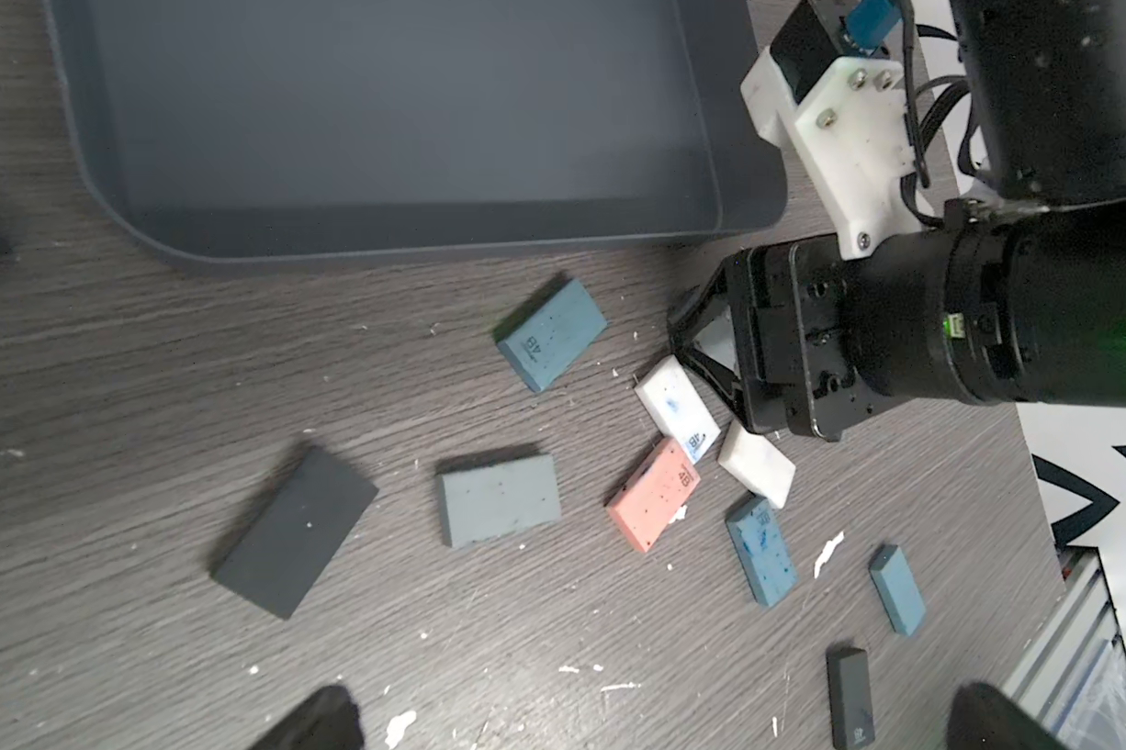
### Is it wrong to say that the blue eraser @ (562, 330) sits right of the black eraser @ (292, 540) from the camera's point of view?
no

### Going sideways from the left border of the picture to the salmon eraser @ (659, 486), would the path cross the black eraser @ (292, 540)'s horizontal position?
yes

